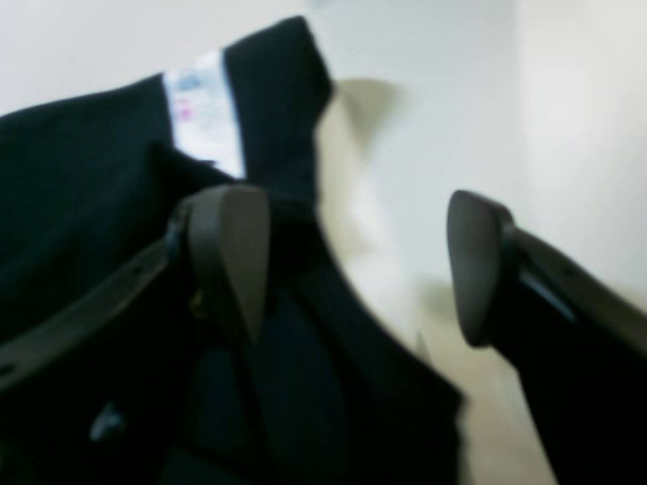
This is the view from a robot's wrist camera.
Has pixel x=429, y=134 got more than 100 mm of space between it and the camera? yes
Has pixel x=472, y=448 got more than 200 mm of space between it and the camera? no
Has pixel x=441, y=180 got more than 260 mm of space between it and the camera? no
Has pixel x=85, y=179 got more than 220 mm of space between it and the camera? no
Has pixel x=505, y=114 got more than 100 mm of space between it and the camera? yes
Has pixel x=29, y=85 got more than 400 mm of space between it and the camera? no
